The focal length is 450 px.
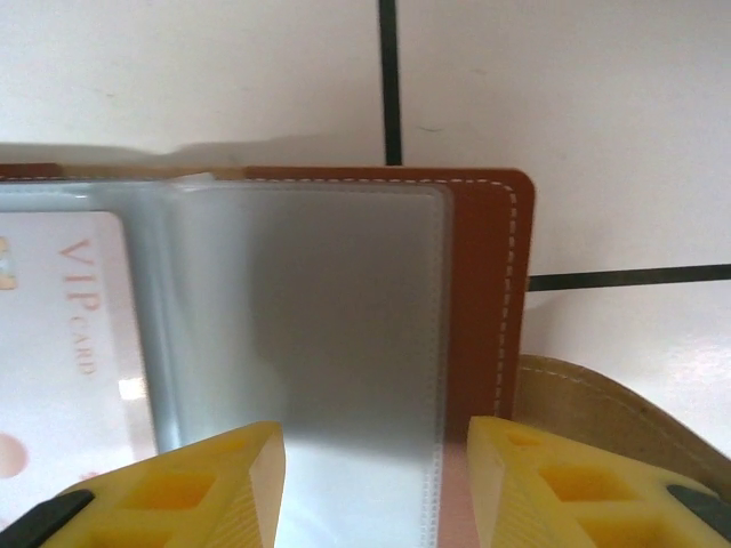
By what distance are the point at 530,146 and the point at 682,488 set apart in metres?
0.07

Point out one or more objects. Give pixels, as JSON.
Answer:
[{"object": "clear sleeve", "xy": [320, 320]}]

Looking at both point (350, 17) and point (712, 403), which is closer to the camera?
point (350, 17)

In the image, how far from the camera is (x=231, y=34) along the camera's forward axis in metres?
0.09

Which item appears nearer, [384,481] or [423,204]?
[423,204]

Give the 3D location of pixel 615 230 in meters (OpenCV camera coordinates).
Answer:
(0.058, -0.011, 0.105)

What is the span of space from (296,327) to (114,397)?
46 millimetres

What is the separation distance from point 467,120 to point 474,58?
0.01 meters

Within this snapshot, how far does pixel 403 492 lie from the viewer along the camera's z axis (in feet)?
0.35

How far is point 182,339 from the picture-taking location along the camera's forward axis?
0.10 m

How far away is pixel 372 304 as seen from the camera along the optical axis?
93mm

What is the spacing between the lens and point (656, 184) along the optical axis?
0.10 metres

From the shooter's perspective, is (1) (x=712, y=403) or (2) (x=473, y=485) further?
(1) (x=712, y=403)

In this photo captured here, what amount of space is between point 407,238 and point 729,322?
0.09 m

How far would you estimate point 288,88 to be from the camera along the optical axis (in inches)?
3.77

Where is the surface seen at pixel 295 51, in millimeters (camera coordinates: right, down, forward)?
(-15, -48, 94)

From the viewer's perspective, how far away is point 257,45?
9.4 cm

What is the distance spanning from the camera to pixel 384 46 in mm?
94
